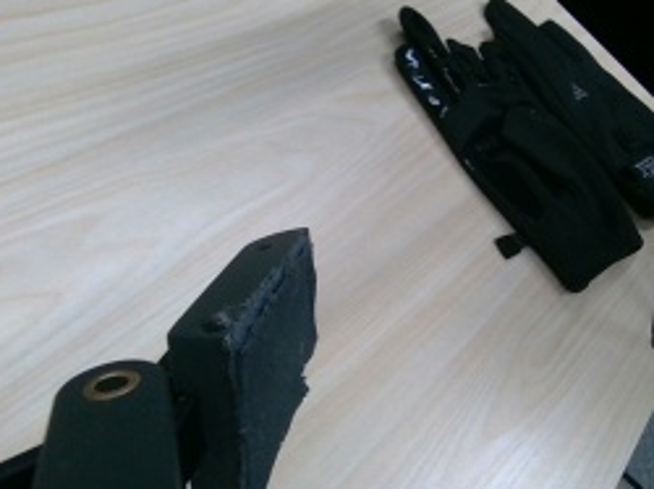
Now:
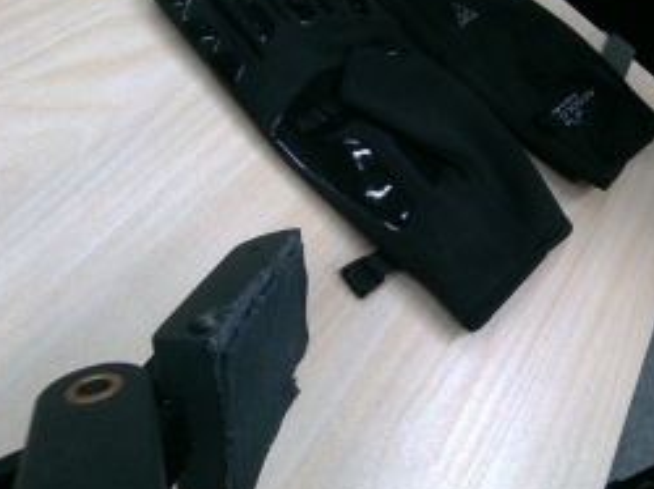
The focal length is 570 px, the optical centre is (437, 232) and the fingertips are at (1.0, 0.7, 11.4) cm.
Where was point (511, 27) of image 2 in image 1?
[610, 105]
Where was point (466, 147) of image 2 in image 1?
[576, 178]
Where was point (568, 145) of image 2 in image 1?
[645, 190]
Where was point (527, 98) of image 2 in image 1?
[618, 155]
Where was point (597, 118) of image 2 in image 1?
out of view
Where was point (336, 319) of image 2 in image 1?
[489, 270]
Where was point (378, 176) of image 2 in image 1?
[520, 187]
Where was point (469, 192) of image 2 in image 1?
[576, 205]
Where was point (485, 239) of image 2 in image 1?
[585, 236]
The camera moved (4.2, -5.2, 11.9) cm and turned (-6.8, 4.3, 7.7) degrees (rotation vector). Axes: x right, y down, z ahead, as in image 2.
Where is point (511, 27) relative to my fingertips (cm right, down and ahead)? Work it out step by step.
In image 1: (610, 105)
Lens distortion: small
Without the rotation = (610, 105) rotated by (6.8, -4.3, -7.7) degrees = (546, 15)
Disparity in x = 546 - 511 = 35 px
Pixels from centre = 546 - 437 = 109 px
Depth = (focal length * move right - pixels from centre * move ahead) / disparity = (570 * 4.2 - 109 * 11.9) / 35 = (2394 - 1297.1) / 35 = 1096.9 / 35 = 31.3 cm
Right of the camera = (x - centre x) * depth / focal length = (511 - 437) * 31.3 / 570 = 4.1 cm
Down from the camera = (y - centre y) * depth / focal length = (27 - 232) * 31.3 / 570 = -11.3 cm
From the fingertips = (right, down, depth) - fingertips = (4.1, -11.3, 31.3) - (1.0, 0.7, 11.4) = (3.1, -12.0, 19.9) cm
Between the fingers? no
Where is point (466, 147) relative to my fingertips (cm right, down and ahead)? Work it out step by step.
In image 1: (576, 178)
Lens distortion: small
Without the rotation = (576, 178) rotated by (6.8, -4.3, -7.7) degrees = (521, 95)
Disparity in x = 521 - 466 = 55 px
Pixels from centre = 521 - 437 = 84 px
Depth = (focal length * move right - pixels from centre * move ahead) / disparity = (570 * 4.2 - 84 * 11.9) / 55 = (2394 - 999.6) / 55 = 1394.4 / 55 = 25.4 cm
Right of the camera = (x - centre x) * depth / focal length = (466 - 437) * 25.4 / 570 = 1.3 cm
Down from the camera = (y - centre y) * depth / focal length = (147 - 232) * 25.4 / 570 = -3.8 cm
From the fingertips = (right, down, depth) - fingertips = (1.3, -3.8, 25.4) - (1.0, 0.7, 11.4) = (0.3, -4.5, 14.0) cm
Between the fingers? no
